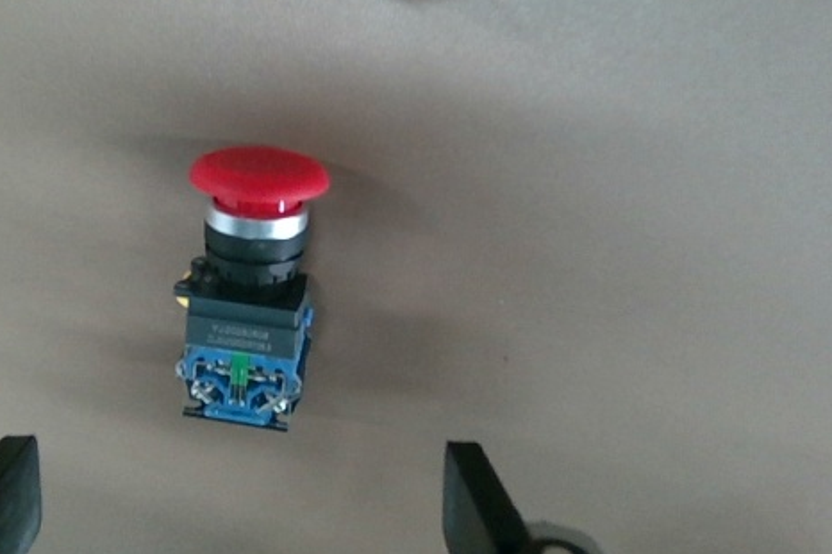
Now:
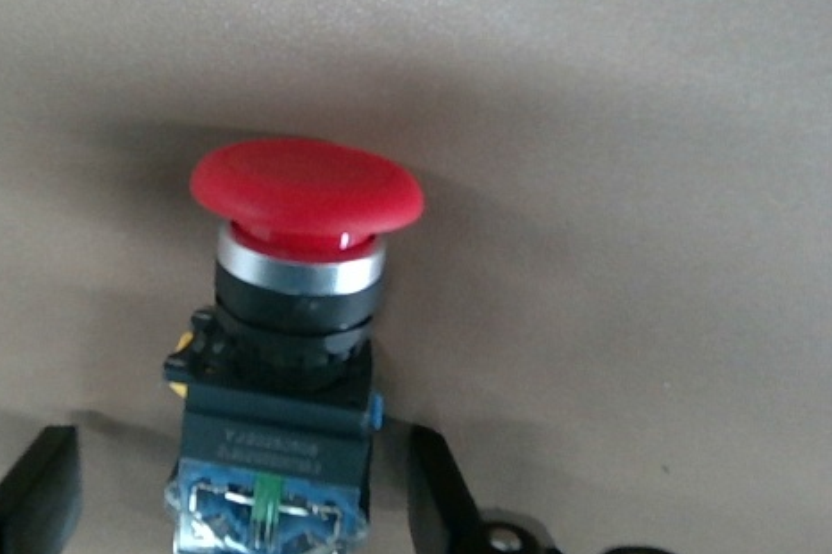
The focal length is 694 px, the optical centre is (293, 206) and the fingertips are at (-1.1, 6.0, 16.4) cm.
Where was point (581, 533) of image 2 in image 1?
[452, 399]
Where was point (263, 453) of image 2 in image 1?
[235, 339]
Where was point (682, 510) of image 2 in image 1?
[519, 384]
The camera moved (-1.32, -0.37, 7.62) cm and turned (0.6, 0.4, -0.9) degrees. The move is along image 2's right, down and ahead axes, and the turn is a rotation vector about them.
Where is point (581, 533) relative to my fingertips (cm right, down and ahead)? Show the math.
In image 1: (452, 399)
Lens distortion: small
With the camera's turn undone = (452, 399) rotated by (-0.6, -0.4, 0.9) degrees = (444, 409)
Disparity in x = 444 - 581 = -137 px
Pixels from centre = 444 - 293 = 151 px
Depth = (focal length * move right - pixels from centre * move ahead) / disparity = (694 * (-1.32) - 151 * 7.62) / (-137) = (-916.08 - 1150.62) / (-137) = -2066.7 / (-137) = 15.1 cm
Right of the camera = (x - centre x) * depth / focal length = (581 - 293) * 15.1 / 694 = 6.3 cm
Down from the camera = (y - centre y) * depth / focal length = (533 - 206) * 15.1 / 694 = 7.1 cm
Offset = (right, down, depth) - fingertips = (6.3, 7.1, 15.1) - (-1.1, 6.0, 16.4) = (7.4, 1.1, -1.3) cm
Is that point where the fingertips would close? no
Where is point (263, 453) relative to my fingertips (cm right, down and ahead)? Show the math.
In image 1: (235, 339)
Lens distortion: small
With the camera's turn undone = (235, 339) rotated by (-0.6, -0.4, 0.9) degrees = (228, 346)
Disparity in y = 346 - 453 = -107 px
Pixels from centre = 346 - 206 = 140 px
Depth = (focal length * move down - pixels from centre * move ahead) / disparity = (694 * (-0.37) - 140 * 7.62) / (-107) = (-256.78 - 1066.8) / (-107) = -1323.58 / (-107) = 12.4 cm
Right of the camera = (x - centre x) * depth / focal length = (263 - 293) * 12.4 / 694 = -0.5 cm
Down from the camera = (y - centre y) * depth / focal length = (453 - 206) * 12.4 / 694 = 4.4 cm
Offset = (right, down, depth) - fingertips = (-0.5, 4.4, 12.4) - (-1.1, 6.0, 16.4) = (0.6, -1.6, -4.0) cm
Is that point where the fingertips would close? no
